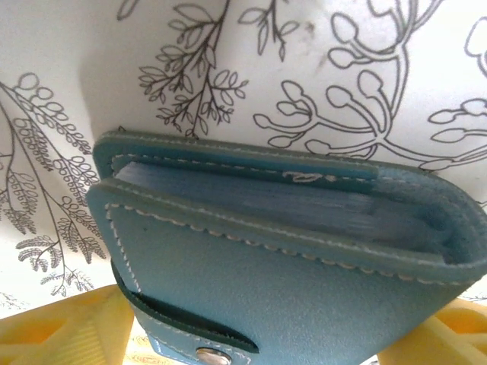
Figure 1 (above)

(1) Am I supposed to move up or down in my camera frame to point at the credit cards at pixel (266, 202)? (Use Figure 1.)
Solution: up
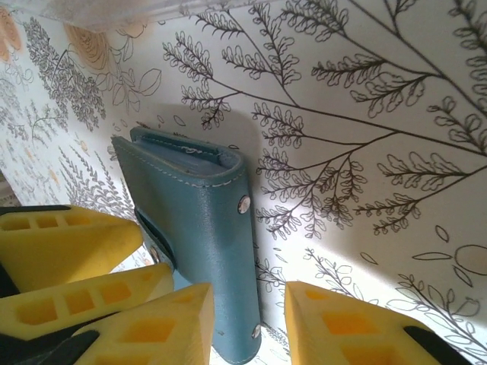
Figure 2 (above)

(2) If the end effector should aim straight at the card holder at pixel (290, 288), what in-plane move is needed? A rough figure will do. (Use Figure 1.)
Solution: right: 1 cm, then up: 3 cm
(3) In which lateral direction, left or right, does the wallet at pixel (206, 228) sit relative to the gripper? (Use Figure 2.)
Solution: left
